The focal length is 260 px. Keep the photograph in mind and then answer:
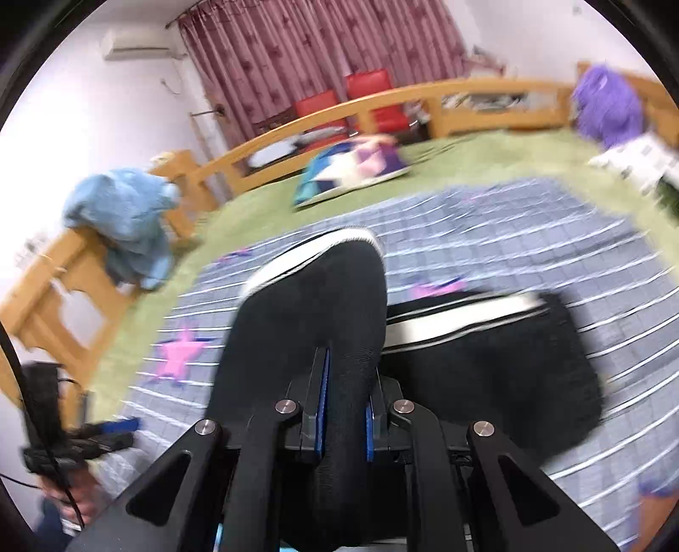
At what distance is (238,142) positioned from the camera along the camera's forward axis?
2162mm

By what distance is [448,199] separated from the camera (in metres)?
0.499

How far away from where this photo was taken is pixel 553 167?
511mm

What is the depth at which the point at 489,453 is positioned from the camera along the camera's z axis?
5.2cm

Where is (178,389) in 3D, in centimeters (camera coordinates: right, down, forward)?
(-27.9, 16.9, 35.2)

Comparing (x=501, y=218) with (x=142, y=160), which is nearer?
(x=501, y=218)

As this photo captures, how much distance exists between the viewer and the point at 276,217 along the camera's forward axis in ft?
2.561

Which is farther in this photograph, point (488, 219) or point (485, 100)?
point (485, 100)

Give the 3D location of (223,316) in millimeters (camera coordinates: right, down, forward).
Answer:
(-232, 52, 462)

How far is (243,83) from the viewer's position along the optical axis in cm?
172.9

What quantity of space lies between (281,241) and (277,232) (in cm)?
10.0

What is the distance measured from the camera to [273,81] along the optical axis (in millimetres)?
1729

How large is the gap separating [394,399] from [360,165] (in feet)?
2.436

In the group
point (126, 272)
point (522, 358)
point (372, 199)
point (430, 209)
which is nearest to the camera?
point (522, 358)

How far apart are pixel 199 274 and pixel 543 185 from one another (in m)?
0.931

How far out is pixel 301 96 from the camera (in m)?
1.821

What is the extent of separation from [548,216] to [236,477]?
1.729 ft

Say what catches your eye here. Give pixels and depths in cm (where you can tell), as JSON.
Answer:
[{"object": "blue cloth", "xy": [127, 212], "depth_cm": 57.9}, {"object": "black pants", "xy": [310, 314]}, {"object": "spotted white pillow", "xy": [641, 159]}]
